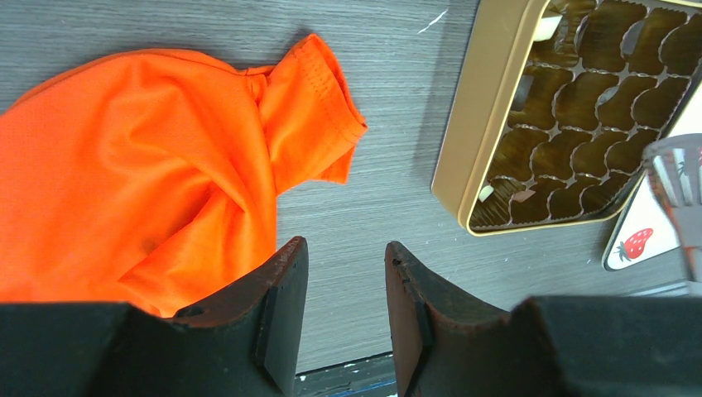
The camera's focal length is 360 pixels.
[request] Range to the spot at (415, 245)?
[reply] 35.8 centimetres
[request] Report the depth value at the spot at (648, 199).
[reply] 44.5 centimetres
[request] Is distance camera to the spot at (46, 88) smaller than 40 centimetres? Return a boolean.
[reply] true
